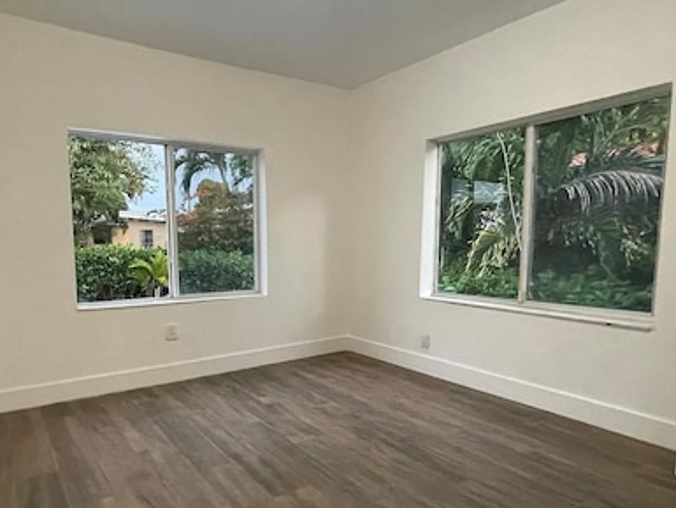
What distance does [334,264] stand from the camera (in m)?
5.13

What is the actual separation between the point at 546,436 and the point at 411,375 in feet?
4.65

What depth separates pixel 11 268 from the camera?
3.14 meters

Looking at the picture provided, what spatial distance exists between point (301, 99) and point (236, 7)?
1.62 metres

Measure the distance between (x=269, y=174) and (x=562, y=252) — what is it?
2554 millimetres

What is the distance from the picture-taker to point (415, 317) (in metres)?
4.50

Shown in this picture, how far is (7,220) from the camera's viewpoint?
10.3 feet

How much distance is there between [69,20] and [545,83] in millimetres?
3317

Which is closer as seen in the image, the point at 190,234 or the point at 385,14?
the point at 385,14

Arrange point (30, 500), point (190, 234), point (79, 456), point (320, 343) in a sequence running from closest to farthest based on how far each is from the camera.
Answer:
point (30, 500), point (79, 456), point (190, 234), point (320, 343)

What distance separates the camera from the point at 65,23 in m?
3.31

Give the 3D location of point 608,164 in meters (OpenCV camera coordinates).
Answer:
(1.74, -0.56, 3.45)

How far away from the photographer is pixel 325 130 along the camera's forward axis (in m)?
5.04

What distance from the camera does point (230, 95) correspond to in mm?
4315

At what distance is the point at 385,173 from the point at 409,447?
2.74 meters

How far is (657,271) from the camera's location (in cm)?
310

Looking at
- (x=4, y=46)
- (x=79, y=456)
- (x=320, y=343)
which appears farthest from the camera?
(x=320, y=343)

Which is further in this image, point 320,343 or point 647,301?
point 320,343

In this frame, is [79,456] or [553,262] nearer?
[79,456]

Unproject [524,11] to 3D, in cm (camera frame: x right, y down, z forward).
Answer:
(122, -162, 358)

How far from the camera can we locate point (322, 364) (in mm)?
4642

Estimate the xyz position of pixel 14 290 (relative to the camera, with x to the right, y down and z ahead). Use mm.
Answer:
(-2344, 266, 3156)

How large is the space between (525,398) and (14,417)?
371 centimetres
